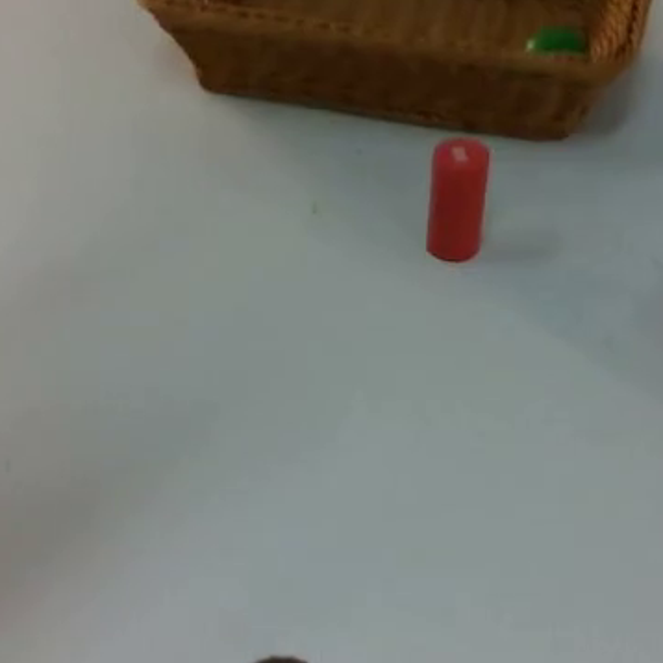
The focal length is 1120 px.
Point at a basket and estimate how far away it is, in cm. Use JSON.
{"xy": [389, 37], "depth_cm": 63.4}
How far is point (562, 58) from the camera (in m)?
0.617
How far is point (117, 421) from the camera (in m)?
0.529
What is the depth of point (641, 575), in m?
0.471
